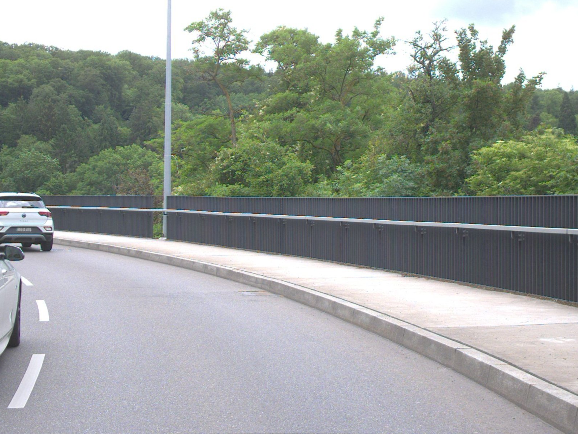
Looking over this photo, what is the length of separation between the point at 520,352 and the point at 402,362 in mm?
1160

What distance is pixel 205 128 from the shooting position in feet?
162

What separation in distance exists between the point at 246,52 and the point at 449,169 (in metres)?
23.9

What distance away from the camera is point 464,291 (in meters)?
17.5

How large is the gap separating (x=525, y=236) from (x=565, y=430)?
8.74 meters

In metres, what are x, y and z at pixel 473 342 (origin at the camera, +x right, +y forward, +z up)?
(1.69, 11.40, -1.14)

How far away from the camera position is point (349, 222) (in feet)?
81.4

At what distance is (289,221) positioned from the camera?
28.3 meters

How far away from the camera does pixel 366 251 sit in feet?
78.1

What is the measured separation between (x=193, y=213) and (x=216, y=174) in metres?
11.3

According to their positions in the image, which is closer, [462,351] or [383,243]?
[462,351]

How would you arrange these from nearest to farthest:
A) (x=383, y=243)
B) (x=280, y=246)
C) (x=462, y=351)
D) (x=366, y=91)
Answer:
(x=462, y=351) < (x=383, y=243) < (x=280, y=246) < (x=366, y=91)

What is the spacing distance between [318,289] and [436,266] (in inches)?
122

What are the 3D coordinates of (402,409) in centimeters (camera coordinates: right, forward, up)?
(81, 887, -137)

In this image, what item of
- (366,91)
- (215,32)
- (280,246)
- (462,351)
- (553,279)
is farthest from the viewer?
(215,32)

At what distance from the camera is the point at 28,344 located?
12788 millimetres

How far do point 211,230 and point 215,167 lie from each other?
13.1 meters

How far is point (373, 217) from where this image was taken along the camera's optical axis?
23.5 m

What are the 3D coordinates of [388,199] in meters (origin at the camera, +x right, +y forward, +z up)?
(2.18, 27.14, 0.38)

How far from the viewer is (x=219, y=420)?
340 inches

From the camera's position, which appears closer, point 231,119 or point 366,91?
point 366,91

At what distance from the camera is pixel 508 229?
1708 cm

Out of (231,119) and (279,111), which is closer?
(279,111)
